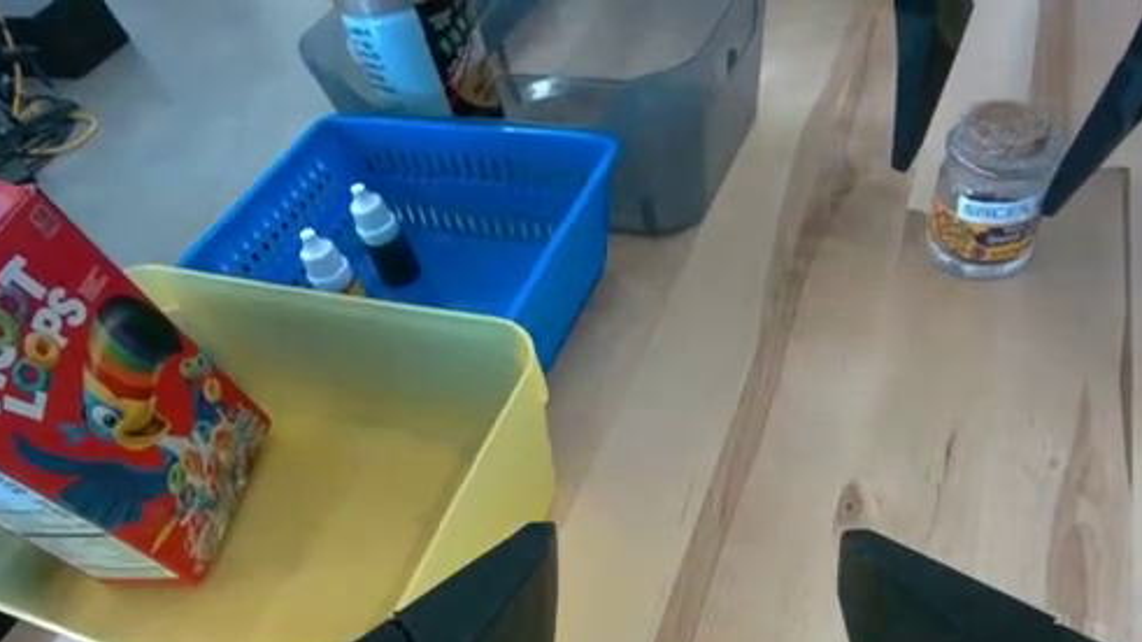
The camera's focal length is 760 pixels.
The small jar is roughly 3.7 centimeters across.
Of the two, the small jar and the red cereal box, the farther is the small jar.
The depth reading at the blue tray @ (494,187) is 33.3 centimeters.
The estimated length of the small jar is 6.5 centimeters.
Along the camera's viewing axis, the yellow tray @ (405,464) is 28.9 centimeters out.
